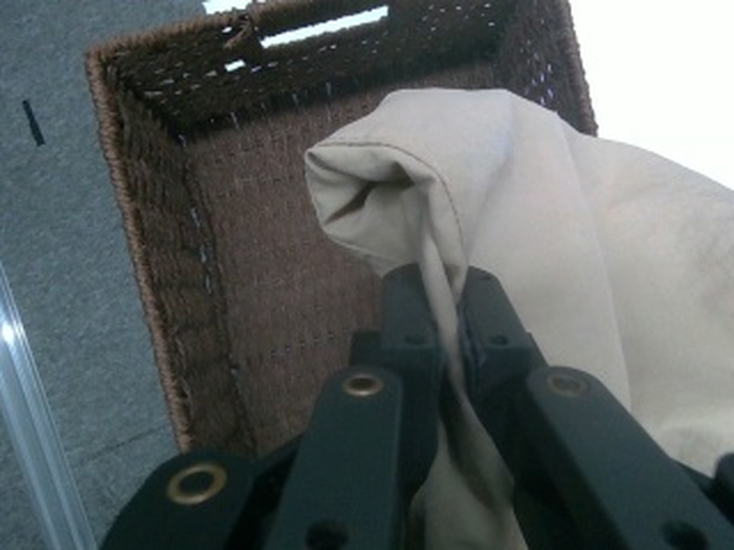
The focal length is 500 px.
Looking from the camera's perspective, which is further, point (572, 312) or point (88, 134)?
point (88, 134)

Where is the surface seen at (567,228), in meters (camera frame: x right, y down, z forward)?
(0.054, -0.013, 0.132)

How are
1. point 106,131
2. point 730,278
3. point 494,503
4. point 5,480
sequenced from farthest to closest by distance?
point 5,480
point 106,131
point 730,278
point 494,503

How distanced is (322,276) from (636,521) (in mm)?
335

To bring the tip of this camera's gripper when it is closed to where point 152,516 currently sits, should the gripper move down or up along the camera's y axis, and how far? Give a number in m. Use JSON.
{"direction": "down", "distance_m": 0.018}

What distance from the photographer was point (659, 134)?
38.7 centimetres

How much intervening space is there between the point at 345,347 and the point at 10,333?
3.123 ft

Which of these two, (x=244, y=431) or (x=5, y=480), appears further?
(x=5, y=480)

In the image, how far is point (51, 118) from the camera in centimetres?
103.3

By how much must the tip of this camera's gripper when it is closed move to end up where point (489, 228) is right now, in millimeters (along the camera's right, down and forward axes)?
(17, -20, 15)

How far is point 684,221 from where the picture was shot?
0.184 metres

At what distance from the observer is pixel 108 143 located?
10.25 inches

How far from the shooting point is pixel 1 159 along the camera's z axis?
1.027 metres

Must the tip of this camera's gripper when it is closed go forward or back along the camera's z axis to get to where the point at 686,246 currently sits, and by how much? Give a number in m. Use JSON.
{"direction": "forward", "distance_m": 0.068}

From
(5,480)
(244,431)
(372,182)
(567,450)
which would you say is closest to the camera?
(567,450)

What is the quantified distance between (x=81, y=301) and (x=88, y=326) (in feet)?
0.174

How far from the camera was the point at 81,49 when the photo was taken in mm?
1037

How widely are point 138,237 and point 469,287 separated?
217 mm

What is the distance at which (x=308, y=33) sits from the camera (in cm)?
30.8

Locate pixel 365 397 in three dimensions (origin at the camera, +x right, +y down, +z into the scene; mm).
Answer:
(0, 17, 69)

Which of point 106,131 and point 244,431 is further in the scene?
point 244,431

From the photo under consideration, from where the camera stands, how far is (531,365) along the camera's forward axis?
7.9cm

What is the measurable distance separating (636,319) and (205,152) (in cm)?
31.6

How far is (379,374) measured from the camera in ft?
0.243

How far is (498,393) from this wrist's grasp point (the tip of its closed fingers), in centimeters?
3.5

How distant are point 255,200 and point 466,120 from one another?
10.61 inches

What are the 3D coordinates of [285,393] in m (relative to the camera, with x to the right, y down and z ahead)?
(-0.060, 0.088, 0.375)
